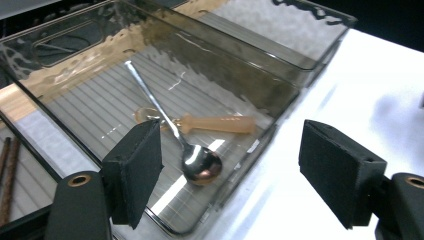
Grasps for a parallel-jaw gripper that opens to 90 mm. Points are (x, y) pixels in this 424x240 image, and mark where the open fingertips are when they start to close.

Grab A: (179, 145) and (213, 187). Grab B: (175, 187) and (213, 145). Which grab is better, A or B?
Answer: B

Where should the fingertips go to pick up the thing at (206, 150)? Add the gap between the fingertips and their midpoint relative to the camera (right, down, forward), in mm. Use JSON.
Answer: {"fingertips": [[177, 189], [211, 144]], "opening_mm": 57, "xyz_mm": [-17, 45, 214]}

